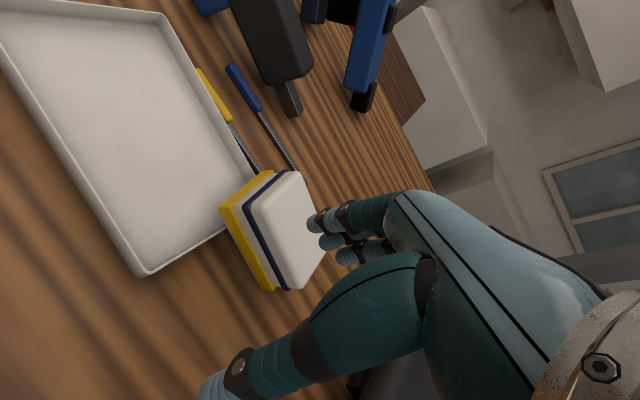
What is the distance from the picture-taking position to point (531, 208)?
285.7 centimetres

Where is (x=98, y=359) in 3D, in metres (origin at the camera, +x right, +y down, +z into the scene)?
(-0.200, 0.144, 0.278)

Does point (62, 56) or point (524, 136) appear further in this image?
point (524, 136)

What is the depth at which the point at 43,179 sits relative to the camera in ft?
0.950

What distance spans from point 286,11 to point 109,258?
418 millimetres

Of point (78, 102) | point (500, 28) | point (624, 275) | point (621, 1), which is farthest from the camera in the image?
point (500, 28)

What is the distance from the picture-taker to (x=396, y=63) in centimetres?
155.1

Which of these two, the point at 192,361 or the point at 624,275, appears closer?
the point at 192,361

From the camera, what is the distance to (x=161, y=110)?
15.85 inches

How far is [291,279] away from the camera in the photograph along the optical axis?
38.2cm

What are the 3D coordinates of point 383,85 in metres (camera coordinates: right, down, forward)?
(0.267, -0.481, 1.293)

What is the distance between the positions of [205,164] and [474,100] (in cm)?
249.5

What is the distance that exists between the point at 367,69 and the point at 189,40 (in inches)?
16.61

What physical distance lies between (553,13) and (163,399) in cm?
306.2

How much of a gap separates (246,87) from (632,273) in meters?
0.975

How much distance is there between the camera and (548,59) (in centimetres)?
233.8

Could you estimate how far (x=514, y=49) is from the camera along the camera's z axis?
240.0 centimetres

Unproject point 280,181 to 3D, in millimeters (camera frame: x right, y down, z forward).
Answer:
(-49, -23, 379)

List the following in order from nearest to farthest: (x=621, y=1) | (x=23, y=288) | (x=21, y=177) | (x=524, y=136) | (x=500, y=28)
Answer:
(x=23, y=288) < (x=21, y=177) < (x=621, y=1) < (x=500, y=28) < (x=524, y=136)

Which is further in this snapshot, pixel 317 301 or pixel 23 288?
pixel 317 301

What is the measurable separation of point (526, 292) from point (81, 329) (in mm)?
347

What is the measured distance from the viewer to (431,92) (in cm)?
211.0

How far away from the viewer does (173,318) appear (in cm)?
33.5
